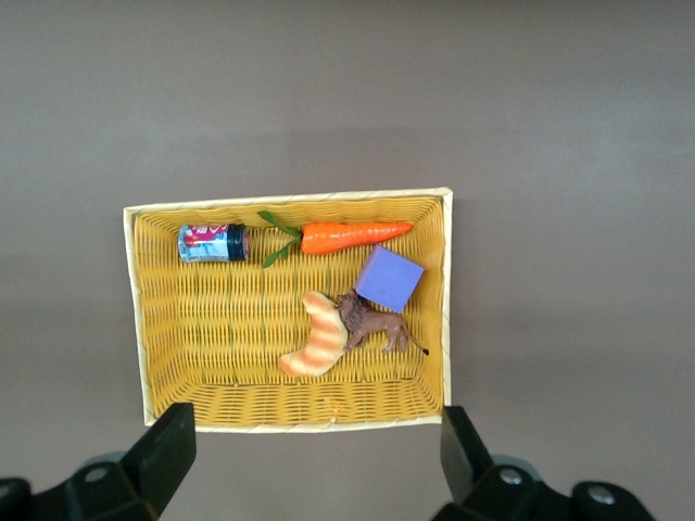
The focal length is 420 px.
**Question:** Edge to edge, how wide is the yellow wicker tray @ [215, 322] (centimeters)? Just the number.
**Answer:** 38.4

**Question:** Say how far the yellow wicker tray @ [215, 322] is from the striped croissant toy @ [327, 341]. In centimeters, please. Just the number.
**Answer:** 15.8

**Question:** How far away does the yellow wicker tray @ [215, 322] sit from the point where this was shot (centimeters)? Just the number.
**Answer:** 57.2

